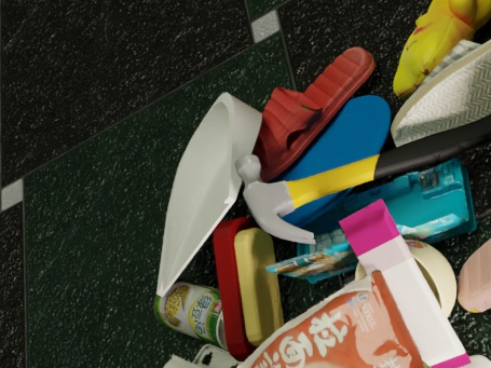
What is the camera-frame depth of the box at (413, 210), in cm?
116.5
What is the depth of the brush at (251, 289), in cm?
118.5
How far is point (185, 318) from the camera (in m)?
1.210
